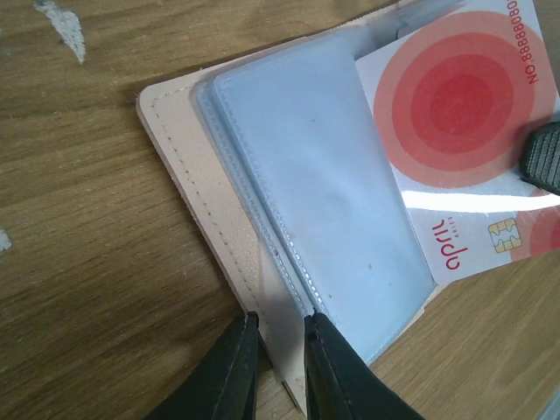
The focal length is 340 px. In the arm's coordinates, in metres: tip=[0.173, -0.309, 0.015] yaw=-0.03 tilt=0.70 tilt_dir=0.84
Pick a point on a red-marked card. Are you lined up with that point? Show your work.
Red-marked card: at (458, 92)
Spot straight below the gripper: (281, 336)
Gap right in the image ≈ 0.053 m
Gap up in the image ≈ 0.072 m
Image right, in the arm's axes = (cos(yaw), sin(yaw)) = (cos(-0.03), sin(-0.03)) = (1.000, -0.030)
Image up, in the arm's axes = (-sin(yaw), cos(yaw)) = (0.030, 1.000)
Move = gap right × image right + gap up × image up = 0.053 × (1.000, -0.030) + 0.072 × (0.030, 1.000) = (0.055, 0.070) m
Target = tip + move = (0.173, -0.309) + (0.055, 0.070) = (0.228, -0.239) m
Length of the move = √(0.055² + 0.070²) = 0.089 m
Lined up (within 0.02 m)? 0.089 ≥ 0.02, so no
